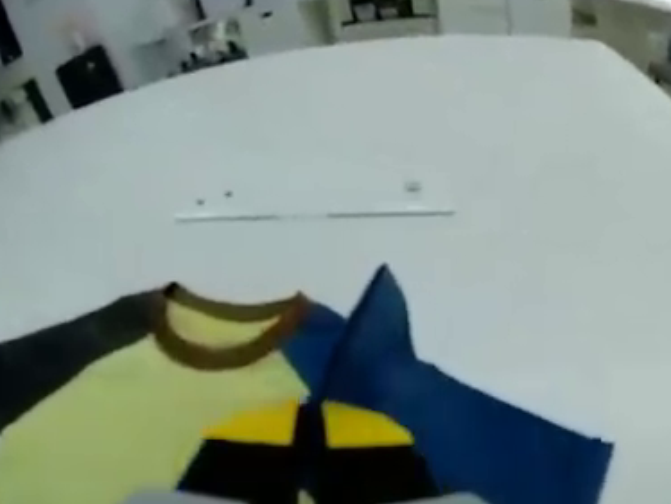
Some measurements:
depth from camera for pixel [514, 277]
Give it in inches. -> 10.4 inches.
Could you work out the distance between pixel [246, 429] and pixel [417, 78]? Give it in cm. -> That's roughly 58.5 centimetres.
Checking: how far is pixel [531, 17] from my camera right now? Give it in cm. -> Depth: 159.5 centimetres.
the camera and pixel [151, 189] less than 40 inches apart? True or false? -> True.
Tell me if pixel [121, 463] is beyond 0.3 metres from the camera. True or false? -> False.
